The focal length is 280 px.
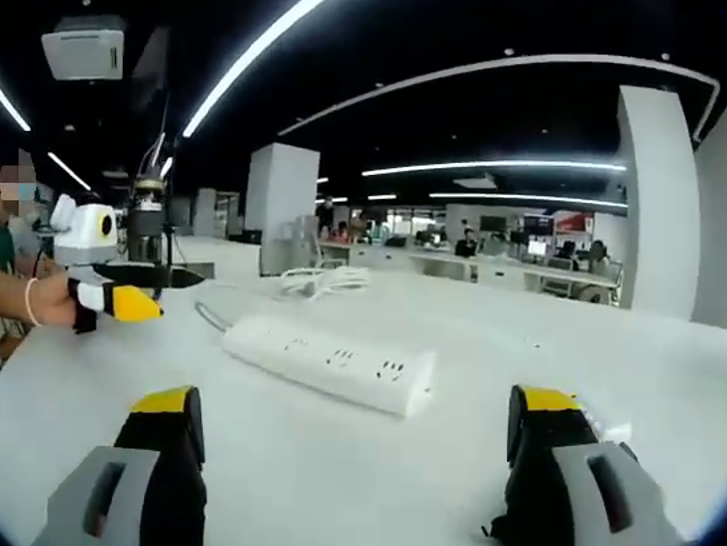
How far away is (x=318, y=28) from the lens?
1.89m

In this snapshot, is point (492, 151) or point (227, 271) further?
point (492, 151)

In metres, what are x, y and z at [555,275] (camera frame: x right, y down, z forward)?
(1.714, 0.028, 2.098)

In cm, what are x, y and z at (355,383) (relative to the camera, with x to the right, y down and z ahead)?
(-0.6, 8.5, 20.6)

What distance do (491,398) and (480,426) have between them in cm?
4.7

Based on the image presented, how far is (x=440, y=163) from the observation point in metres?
4.47

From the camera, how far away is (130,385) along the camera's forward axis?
166mm

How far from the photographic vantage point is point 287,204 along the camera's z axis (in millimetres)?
4717

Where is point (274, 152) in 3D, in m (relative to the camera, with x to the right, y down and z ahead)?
(-1.564, -2.119, 4.485)

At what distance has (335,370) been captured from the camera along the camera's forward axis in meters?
0.22

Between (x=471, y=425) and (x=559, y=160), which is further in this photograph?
(x=559, y=160)

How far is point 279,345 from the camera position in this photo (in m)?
0.26

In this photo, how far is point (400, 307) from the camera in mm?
553

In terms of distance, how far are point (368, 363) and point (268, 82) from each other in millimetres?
3766

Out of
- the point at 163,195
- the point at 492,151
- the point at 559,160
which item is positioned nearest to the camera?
the point at 163,195

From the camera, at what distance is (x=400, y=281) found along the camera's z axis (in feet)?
2.95

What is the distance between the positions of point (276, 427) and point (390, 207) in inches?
197.27

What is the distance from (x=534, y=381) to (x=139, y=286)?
1.488ft

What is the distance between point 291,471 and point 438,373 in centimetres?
18.8

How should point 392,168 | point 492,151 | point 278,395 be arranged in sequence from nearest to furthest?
point 278,395
point 492,151
point 392,168

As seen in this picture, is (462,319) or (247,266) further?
(247,266)

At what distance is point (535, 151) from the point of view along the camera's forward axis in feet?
11.60

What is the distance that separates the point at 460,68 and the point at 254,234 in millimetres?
3985
